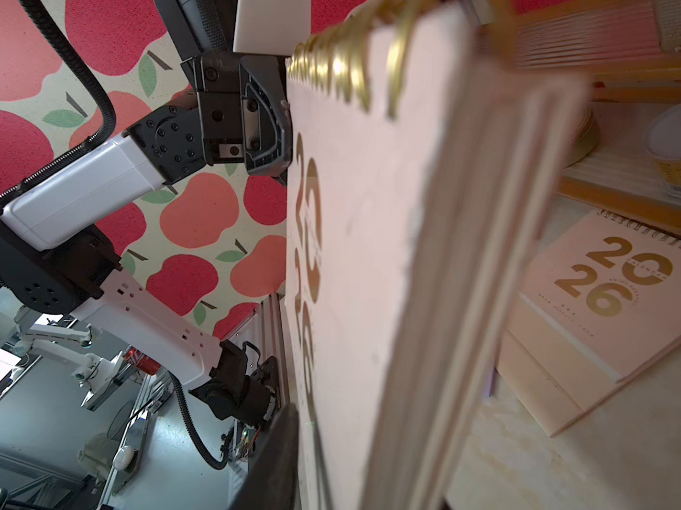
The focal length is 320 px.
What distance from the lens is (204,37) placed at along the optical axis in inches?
8.89

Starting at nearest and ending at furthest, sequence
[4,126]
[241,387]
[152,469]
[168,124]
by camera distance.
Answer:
1. [168,124]
2. [241,387]
3. [4,126]
4. [152,469]

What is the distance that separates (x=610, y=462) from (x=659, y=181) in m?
0.302

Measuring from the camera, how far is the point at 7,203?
31.0 centimetres

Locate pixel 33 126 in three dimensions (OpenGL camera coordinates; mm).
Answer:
(-588, 230, -589)

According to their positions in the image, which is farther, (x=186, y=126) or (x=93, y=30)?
(x=93, y=30)

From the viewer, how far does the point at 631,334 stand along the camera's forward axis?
12.05 inches

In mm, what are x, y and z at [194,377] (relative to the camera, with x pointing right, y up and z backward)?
(-214, -165, -472)

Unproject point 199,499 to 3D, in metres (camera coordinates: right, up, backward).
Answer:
(-0.247, -0.396, -0.572)

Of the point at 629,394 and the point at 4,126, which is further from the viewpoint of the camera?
the point at 4,126

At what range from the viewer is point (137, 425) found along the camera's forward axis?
896 millimetres

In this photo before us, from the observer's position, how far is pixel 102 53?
563 millimetres

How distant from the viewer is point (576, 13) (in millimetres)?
423

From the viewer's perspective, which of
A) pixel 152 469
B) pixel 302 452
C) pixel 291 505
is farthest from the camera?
pixel 152 469

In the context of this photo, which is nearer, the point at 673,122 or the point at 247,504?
the point at 247,504

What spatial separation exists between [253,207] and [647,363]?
695 mm

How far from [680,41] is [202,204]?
75.8 cm

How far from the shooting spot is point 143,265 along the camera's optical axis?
2.489 ft

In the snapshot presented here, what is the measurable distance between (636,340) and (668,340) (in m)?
0.020

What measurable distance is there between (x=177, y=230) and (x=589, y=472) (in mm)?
778

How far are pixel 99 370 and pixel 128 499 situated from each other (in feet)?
2.360

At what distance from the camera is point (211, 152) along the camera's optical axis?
0.252 metres

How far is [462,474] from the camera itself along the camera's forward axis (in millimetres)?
338
